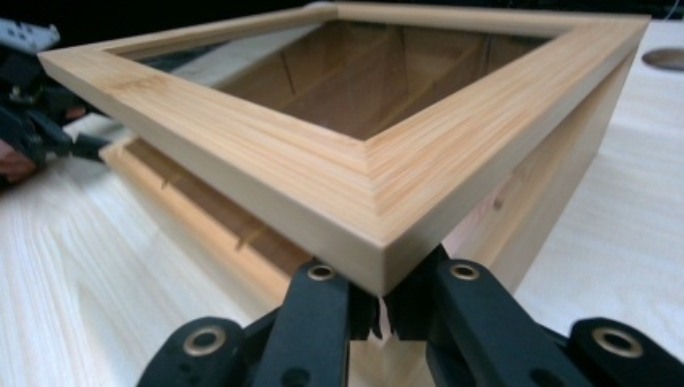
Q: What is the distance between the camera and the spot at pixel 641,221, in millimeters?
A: 196 millimeters
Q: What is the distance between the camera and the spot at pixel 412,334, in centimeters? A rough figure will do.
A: 8 centimeters
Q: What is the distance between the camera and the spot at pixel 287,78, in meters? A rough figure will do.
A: 0.29 meters
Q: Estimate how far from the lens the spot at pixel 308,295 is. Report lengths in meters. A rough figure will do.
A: 0.07 meters
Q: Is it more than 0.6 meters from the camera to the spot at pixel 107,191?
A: no
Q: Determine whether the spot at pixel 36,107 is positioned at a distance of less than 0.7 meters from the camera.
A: yes
